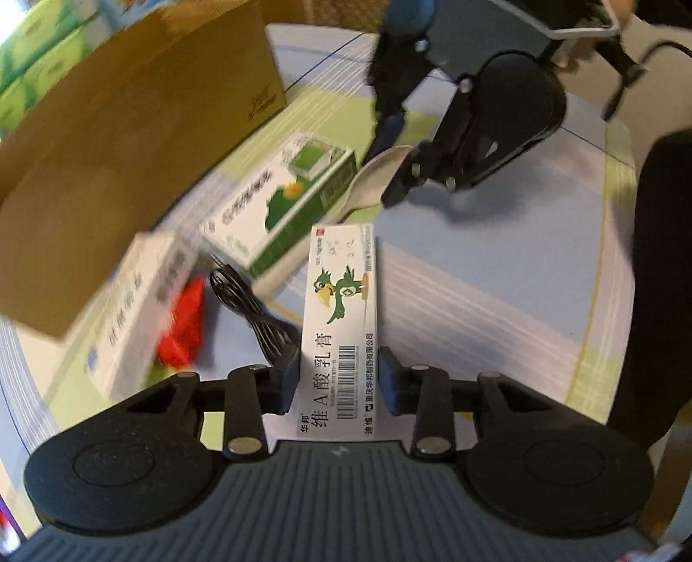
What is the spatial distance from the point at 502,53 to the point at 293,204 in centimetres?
15.1

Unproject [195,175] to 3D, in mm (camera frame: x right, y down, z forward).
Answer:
(-130, -90, 260)

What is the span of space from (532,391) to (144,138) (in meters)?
0.272

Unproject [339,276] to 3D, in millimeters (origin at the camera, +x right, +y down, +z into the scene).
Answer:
(0, 1, 169)

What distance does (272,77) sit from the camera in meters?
0.258

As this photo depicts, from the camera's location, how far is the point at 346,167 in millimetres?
220

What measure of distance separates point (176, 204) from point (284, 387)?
0.226 m

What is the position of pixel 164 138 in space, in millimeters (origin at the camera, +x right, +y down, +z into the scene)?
(-138, -108, 211)

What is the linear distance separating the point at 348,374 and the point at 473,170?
11.5 cm

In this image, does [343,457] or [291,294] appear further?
[291,294]

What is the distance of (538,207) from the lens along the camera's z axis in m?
0.211

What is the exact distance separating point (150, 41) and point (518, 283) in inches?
18.93

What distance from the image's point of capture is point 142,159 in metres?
0.205

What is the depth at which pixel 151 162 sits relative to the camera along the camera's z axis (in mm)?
213

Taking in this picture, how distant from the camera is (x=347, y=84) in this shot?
1.000 ft

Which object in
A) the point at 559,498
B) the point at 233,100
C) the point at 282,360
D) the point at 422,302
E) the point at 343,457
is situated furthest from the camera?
the point at 233,100

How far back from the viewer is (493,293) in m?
0.189

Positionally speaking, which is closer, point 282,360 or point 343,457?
point 343,457

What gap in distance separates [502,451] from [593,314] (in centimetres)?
18.3

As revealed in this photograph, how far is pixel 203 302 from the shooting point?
0.701 ft

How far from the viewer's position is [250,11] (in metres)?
0.189

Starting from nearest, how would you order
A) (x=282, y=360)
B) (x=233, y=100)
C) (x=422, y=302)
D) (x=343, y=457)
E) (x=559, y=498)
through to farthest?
(x=559, y=498)
(x=343, y=457)
(x=282, y=360)
(x=422, y=302)
(x=233, y=100)

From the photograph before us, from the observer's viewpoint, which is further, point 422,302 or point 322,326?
point 422,302
